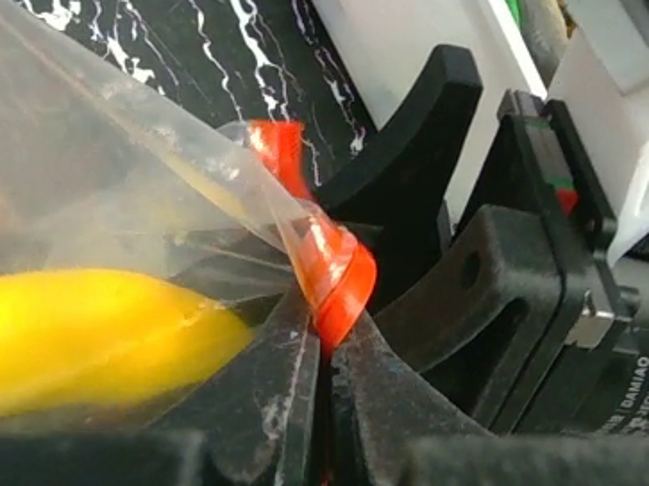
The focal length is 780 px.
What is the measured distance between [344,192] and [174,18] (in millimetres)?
284

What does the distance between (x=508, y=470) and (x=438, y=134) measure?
0.165m

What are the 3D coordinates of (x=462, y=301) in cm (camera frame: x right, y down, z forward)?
(2.6, 1.1, 14.6)

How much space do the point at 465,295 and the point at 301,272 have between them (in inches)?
1.33

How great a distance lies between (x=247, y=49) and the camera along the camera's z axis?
48.6cm

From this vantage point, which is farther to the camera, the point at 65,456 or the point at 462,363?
the point at 462,363

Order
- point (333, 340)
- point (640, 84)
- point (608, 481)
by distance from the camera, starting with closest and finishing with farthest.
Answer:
point (608, 481)
point (333, 340)
point (640, 84)

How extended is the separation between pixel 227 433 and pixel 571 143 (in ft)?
0.398

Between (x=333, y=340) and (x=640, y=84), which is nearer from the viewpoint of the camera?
(x=333, y=340)

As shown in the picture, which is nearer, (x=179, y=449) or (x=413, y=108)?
(x=179, y=449)

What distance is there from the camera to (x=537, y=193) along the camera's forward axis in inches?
6.12

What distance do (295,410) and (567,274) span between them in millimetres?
72

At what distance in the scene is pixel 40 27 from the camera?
38.4cm

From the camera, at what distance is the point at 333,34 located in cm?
52.6

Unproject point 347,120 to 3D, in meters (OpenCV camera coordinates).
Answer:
(0.017, -0.087, 0.542)

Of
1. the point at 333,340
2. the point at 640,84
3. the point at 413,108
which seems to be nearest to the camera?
the point at 333,340

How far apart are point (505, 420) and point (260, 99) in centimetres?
35.7

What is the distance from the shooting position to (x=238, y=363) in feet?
0.326

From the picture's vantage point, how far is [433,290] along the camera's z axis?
15.7 cm

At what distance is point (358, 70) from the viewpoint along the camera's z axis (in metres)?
0.528

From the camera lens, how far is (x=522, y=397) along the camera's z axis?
0.518 ft

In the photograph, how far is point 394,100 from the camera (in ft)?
1.709

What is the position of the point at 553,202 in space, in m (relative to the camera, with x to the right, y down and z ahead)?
(0.046, -0.008, 0.154)
